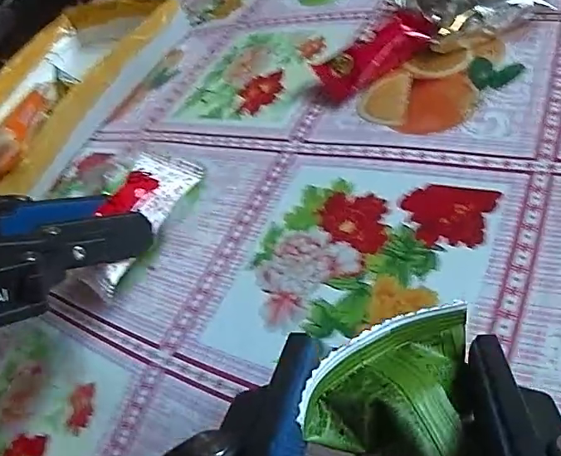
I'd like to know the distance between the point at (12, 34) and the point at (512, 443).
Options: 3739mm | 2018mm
2018mm
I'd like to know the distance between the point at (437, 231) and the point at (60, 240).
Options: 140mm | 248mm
140mm
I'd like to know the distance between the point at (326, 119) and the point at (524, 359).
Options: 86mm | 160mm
160mm
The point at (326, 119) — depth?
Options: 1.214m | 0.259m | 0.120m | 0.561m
0.259m
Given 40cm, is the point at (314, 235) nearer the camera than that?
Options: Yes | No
Yes
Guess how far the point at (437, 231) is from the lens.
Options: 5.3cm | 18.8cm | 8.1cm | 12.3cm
18.8cm
